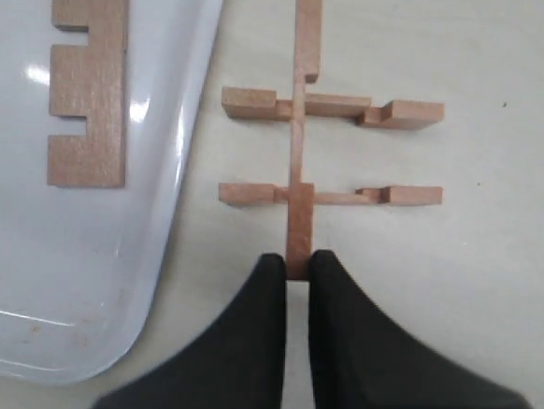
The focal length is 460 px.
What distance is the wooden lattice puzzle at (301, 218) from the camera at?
Somewhere near 12.0 cm.
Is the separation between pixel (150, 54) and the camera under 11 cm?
no
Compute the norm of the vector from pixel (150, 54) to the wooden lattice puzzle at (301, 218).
Roughly 9.5 cm.
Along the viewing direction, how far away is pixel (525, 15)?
Pixel (525, 15) sits about 17.8 cm away.
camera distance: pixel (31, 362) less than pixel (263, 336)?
no
